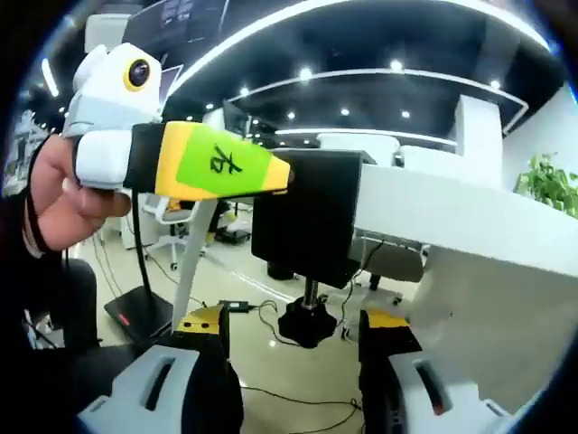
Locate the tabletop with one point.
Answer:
[452, 225]

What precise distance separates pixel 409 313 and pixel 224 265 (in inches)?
57.93

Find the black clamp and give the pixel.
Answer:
[307,217]

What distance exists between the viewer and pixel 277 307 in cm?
105.1

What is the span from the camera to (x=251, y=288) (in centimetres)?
122.2

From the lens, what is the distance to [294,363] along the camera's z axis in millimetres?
649

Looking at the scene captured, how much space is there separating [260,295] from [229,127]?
1664 millimetres

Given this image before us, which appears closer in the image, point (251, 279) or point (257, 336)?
point (257, 336)

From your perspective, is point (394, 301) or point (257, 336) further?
point (394, 301)

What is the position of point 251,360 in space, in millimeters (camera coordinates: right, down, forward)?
(-199, 615, 639)

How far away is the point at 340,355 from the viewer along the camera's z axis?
702 mm

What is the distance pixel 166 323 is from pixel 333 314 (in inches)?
36.23

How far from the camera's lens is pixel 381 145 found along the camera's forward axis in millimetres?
807

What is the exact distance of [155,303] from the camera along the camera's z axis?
72.9 cm

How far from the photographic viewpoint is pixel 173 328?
59.1 centimetres

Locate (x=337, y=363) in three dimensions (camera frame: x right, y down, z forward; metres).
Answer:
(0.178, 0.649, 0.660)

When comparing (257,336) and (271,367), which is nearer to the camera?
(271,367)

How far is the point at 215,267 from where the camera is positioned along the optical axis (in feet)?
4.702

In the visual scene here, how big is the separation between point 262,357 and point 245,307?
0.357m
